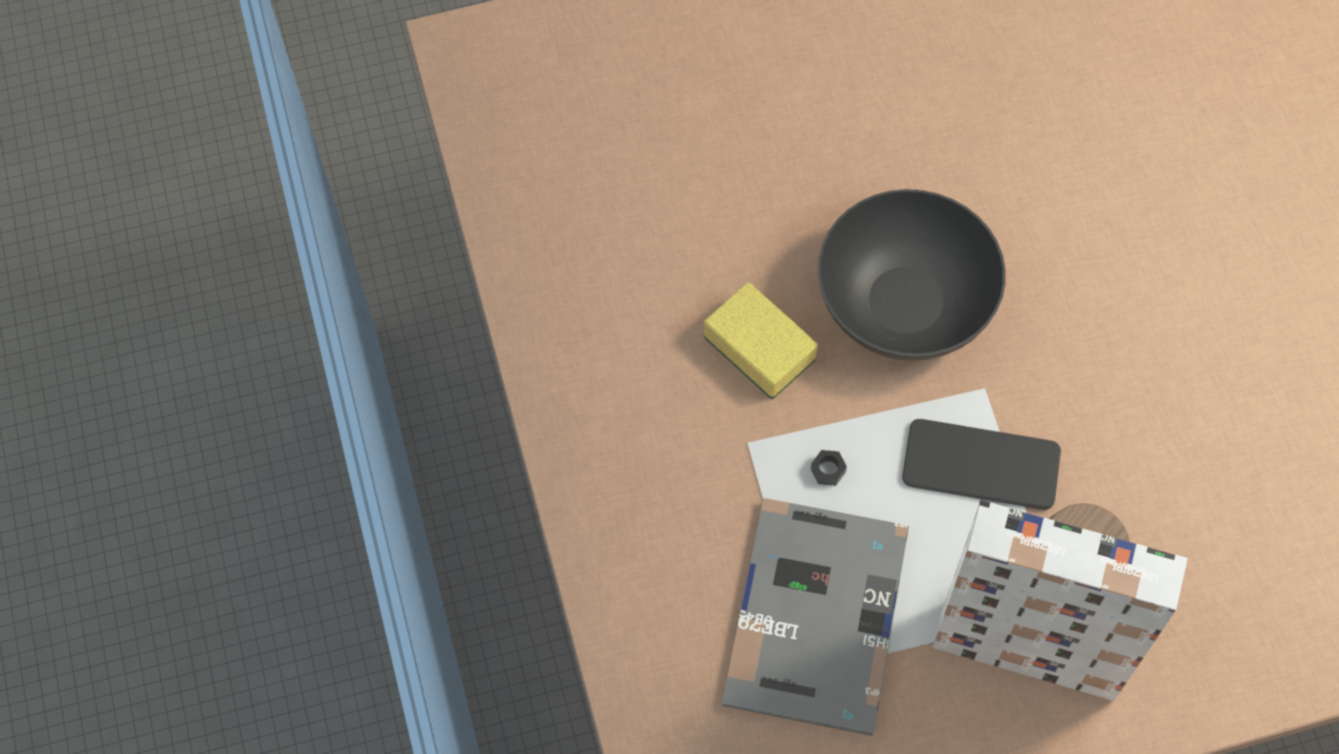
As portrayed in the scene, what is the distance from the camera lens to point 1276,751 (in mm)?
2787

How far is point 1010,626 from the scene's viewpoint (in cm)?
194.1

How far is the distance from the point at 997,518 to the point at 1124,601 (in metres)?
0.130

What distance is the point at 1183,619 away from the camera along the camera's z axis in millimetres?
2078

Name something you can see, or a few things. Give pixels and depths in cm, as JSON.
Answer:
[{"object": "phone", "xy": [981, 464], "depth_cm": 213.8}, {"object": "nut", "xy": [832, 458], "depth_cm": 214.0}]

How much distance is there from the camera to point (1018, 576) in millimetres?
1821

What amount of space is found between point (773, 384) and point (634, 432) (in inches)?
6.06

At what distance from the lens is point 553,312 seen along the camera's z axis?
7.306ft

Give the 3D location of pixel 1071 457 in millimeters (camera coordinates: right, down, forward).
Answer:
(417, 84, 2151)

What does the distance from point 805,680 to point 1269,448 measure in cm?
54.9

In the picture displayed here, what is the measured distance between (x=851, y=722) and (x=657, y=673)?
7.79 inches

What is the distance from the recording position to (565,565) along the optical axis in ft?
6.917

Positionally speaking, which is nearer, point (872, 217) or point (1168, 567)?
point (1168, 567)

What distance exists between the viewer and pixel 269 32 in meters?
2.080

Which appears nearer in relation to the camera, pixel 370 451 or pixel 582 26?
pixel 370 451

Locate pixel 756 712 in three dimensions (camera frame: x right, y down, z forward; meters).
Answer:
(0.085, 0.330, 2.040)

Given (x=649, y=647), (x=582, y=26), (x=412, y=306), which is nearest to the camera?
(x=649, y=647)

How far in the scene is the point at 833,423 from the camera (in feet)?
7.112
